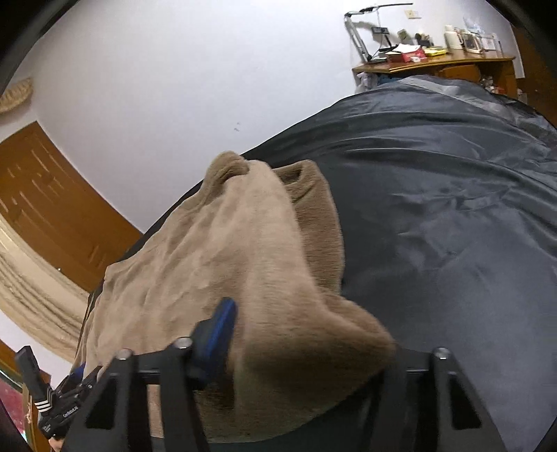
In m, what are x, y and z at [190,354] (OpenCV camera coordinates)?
(-0.036, 0.044, 0.072)

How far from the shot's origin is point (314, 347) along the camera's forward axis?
7.1 centimetres

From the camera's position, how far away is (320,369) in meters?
0.070

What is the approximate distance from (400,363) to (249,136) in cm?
144.4

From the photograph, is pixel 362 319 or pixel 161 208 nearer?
pixel 362 319

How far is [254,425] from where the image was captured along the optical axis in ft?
0.223

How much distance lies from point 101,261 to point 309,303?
1.672 m

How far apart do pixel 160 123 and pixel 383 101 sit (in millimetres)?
1380

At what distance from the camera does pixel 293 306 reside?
8.4cm

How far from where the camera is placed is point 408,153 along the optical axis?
6.17 inches

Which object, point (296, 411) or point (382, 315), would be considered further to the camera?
point (382, 315)

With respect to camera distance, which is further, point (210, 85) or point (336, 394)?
point (210, 85)

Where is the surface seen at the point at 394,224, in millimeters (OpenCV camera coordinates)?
(76, -13, 129)

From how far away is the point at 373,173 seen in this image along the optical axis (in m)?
0.168

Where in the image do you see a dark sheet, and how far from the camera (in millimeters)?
(453, 209), 110 millimeters

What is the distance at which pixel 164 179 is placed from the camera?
135.6cm

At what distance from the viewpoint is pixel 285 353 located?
2.86 inches

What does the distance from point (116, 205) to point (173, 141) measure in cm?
78.7
